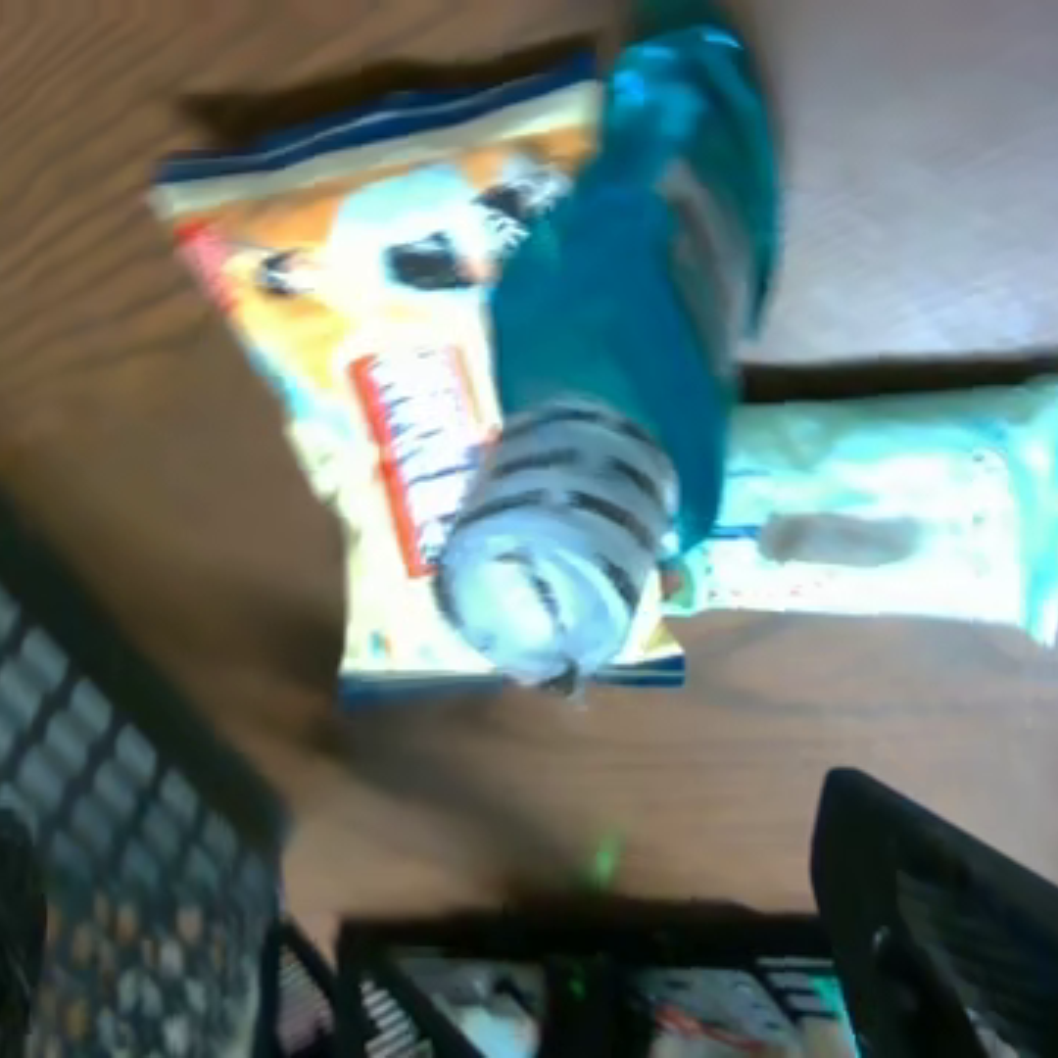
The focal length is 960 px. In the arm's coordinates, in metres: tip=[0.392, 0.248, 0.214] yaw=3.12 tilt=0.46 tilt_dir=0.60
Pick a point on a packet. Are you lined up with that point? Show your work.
Packet: at (345, 224)
Going straight down, the gripper lands at: (561, 514)
Gap right in the picture ≈ -0.097 m
Gap up in the picture ≈ -0.021 m, ignoring height (the point only appears above the landing spot because of the viewpoint)
Picture right, in the arm's axes = (cos(yaw), sin(yaw)) = (cos(3.12), sin(3.12)) = (-1.000, 0.022)
Picture up, in the arm's axes = (-sin(yaw), cos(yaw)) = (-0.022, -1.000)
Move = gap right × picture right + gap up × picture up = -0.097 × (-1.000, 0.022) + (-0.021) × (-0.022, -1.000) = (0.097, 0.019) m
Goal = tip + move = (0.392, 0.248) + (0.097, 0.019) = (0.489, 0.267) m
Distance to move = √(0.097² + 0.019²) = 0.099 m
Lined up (within 0.02 m)? 0.099 ≥ 0.02, so no
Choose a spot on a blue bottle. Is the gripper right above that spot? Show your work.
Blue bottle: at (639, 268)
Going straight down, the gripper lands at: (561, 514)
Gap right in the picture ≈ -0.001 m
Gap up in the picture ≈ 0.017 m
Picture right, in the arm's axes = (cos(yaw), sin(yaw)) = (cos(3.12), sin(3.12)) = (-1.000, 0.022)
Picture up, in the arm's axes = (-sin(yaw), cos(yaw)) = (-0.022, -1.000)
Move = gap right × picture right + gap up × picture up = -0.001 × (-1.000, 0.022) + 0.017 × (-0.022, -1.000) = (0.001, -0.017) m
Goal = tip + move = (0.392, 0.248) + (0.001, -0.017) = (0.393, 0.231) m
Distance to move = √(0.001² + (-0.017)²) = 0.017 m
Lined up (within 0.02 m)? 0.017 < 0.02, so yes
